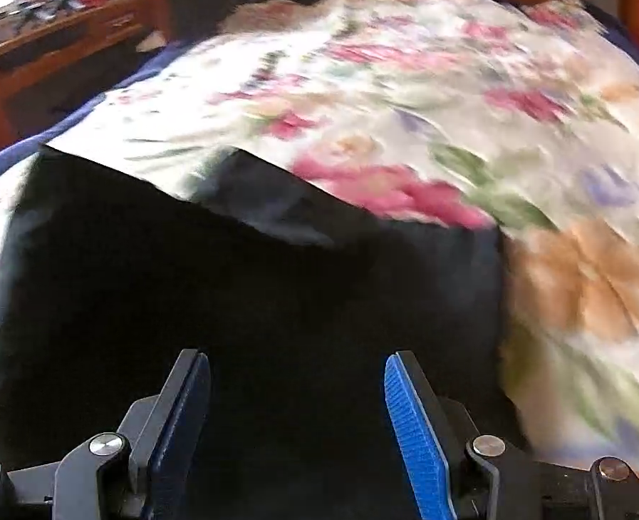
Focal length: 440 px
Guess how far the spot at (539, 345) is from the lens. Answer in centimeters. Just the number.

26.3

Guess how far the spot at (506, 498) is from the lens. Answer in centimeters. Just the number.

6.1

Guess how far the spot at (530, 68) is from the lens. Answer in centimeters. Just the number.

73.9

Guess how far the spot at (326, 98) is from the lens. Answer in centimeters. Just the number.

68.7

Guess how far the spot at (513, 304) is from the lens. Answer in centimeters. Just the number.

29.5

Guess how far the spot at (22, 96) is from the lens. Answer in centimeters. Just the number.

121.3

